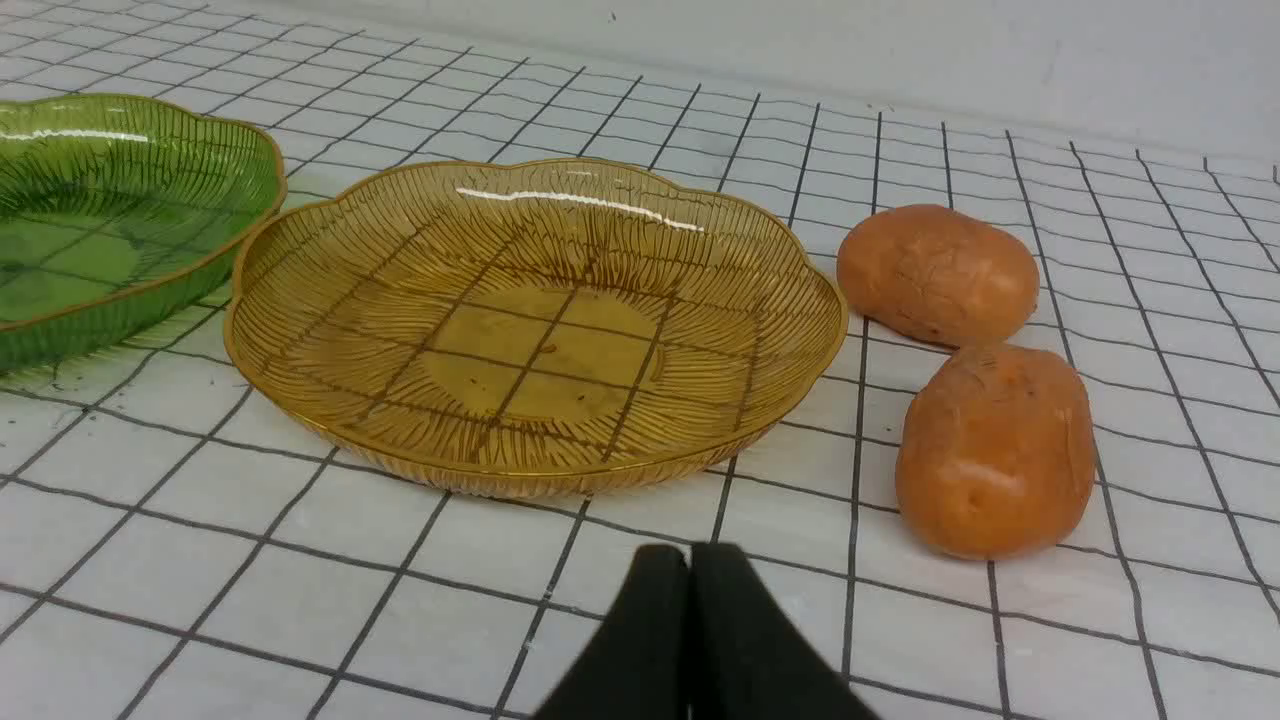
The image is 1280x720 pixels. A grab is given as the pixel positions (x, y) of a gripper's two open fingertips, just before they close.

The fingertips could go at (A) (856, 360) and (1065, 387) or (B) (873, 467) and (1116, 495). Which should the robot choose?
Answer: B

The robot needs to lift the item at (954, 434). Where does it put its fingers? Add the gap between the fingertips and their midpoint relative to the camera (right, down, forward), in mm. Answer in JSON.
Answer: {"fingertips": [[874, 417], [1122, 510]], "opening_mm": 86, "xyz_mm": [116, 30, 319]}

